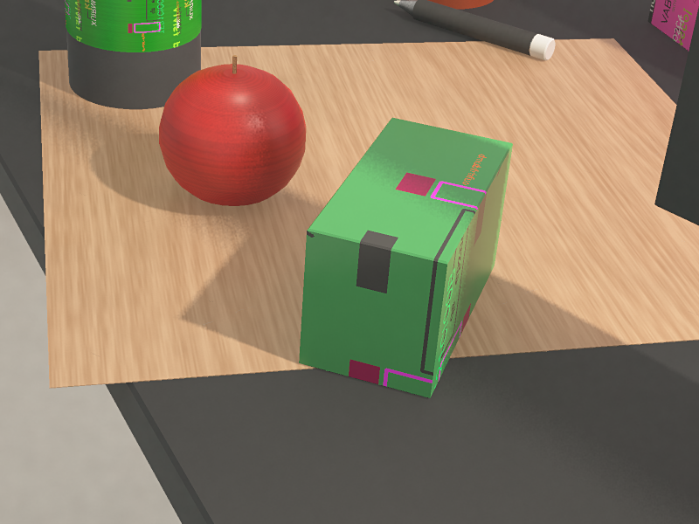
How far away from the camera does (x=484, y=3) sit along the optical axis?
104.5 cm

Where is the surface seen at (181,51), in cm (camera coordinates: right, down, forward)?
(-10.9, -13.6, 84.0)

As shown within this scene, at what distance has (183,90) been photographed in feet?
2.354

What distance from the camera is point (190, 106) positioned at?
707 mm

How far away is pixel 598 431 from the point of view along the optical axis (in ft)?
1.967

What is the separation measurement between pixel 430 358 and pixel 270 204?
192 millimetres

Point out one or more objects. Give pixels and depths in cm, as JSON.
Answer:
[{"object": "marker", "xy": [480, 28], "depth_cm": 97.1}]

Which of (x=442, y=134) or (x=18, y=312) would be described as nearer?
(x=442, y=134)

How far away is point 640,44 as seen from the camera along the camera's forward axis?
0.997 metres

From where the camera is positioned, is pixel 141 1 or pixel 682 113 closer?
pixel 682 113

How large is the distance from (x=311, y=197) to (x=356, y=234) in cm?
18.3

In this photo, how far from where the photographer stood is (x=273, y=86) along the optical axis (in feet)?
2.362

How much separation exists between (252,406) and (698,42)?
25.8 centimetres

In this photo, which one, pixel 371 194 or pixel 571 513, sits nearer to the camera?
pixel 571 513

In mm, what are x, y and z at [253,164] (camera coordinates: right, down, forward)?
(-52, -53, 706)

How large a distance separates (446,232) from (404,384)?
0.076m

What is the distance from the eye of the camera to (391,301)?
590 mm

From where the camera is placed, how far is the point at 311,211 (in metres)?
0.750
